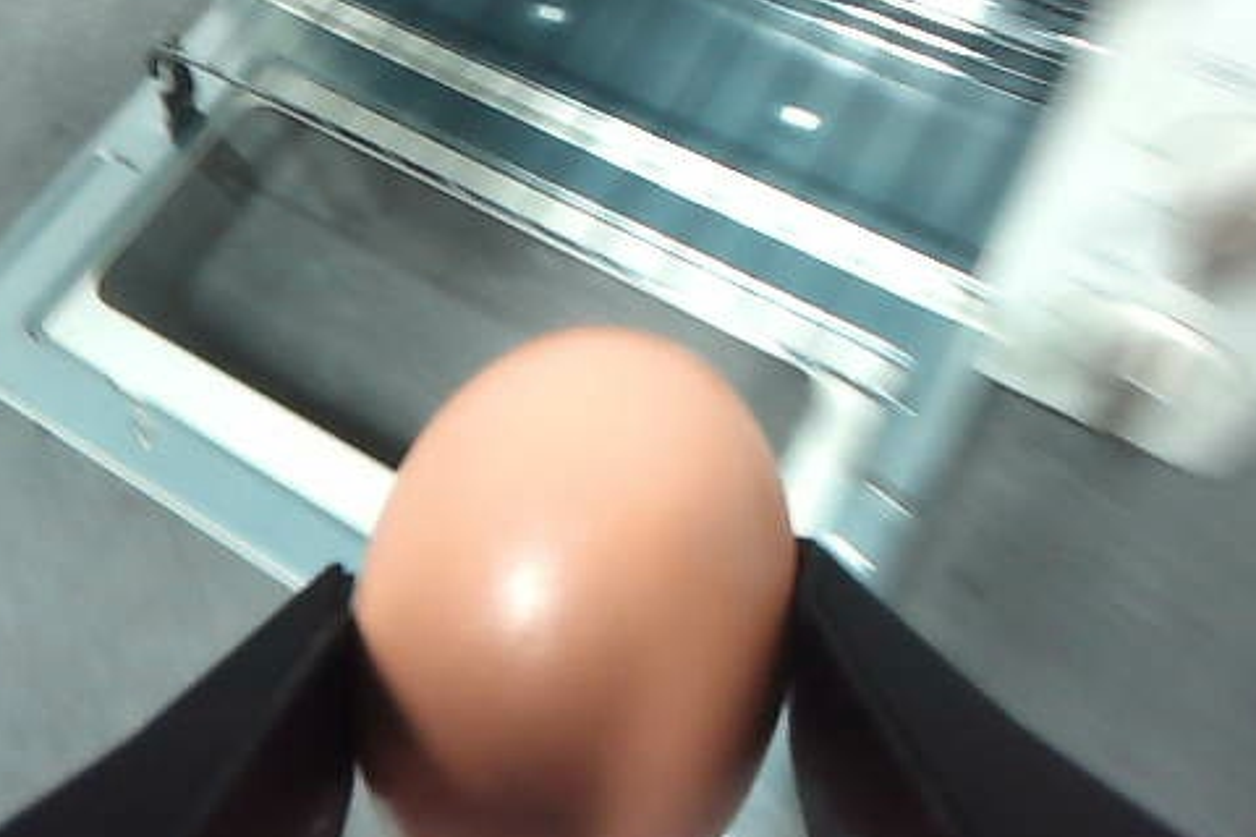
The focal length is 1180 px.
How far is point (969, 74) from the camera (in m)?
0.405
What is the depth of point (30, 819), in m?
0.075
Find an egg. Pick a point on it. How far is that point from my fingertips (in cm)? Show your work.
Where the fingertips would meet: at (574, 590), depth ~ 12.3 cm
Egg: at (576, 649), depth ~ 9.6 cm
Forward = object depth - fingertip depth = 9.6 - 12.3 = -2.7 cm
Right of the fingertips ~ 0.0 cm
Down from the fingertips ~ -0.2 cm
Distance = sqrt(forward**2 + right**2 + down**2) = sqrt((-2.7)**2 + 0.0**2 + (-0.2)**2) = 2.7 cm
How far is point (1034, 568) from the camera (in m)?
0.356
